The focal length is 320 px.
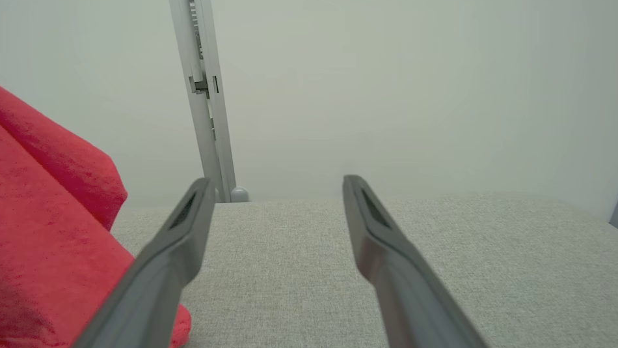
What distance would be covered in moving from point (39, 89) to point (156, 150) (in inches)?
11.39

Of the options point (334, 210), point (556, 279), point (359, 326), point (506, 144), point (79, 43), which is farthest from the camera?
point (506, 144)

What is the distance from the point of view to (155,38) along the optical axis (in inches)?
23.82

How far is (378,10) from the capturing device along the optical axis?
605 mm

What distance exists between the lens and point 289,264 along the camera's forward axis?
318 mm

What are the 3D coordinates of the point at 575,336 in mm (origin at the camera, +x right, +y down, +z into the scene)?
(194, 119, 256)

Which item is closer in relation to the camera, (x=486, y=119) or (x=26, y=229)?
(x=26, y=229)

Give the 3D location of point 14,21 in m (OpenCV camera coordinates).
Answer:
(-0.608, -0.317, 0.565)

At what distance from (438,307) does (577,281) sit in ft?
1.061

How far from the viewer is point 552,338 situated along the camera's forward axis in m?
0.255

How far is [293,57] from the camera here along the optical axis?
630mm

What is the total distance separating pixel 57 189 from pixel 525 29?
2.552 feet

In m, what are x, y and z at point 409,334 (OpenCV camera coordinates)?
(0.020, 0.032, 0.067)

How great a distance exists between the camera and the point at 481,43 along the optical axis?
2.111ft

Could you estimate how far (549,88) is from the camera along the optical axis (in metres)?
0.689

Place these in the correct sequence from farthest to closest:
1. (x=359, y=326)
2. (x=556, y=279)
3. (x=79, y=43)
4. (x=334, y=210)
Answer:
1. (x=79, y=43)
2. (x=334, y=210)
3. (x=556, y=279)
4. (x=359, y=326)

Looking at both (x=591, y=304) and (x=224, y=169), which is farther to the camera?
(x=224, y=169)

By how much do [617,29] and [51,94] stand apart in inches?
45.75

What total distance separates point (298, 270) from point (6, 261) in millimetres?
224

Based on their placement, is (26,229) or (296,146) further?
(296,146)

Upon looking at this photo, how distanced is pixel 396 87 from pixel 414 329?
2.150ft

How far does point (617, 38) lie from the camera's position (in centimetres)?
65.4

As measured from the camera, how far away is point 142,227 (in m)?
0.382
